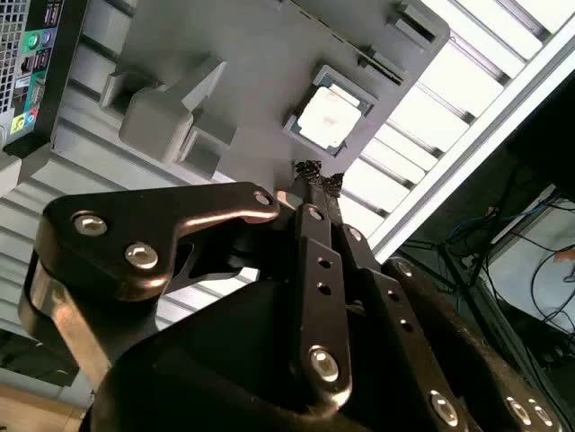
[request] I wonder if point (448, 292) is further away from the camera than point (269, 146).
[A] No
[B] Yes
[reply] [B]
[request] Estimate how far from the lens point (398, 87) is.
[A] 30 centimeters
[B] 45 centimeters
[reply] [A]
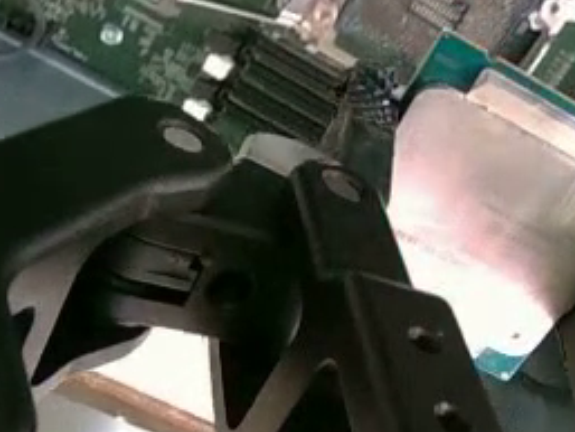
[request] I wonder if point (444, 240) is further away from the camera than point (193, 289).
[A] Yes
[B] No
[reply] [A]
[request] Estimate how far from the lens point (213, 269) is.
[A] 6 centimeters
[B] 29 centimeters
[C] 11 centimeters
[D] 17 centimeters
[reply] [C]
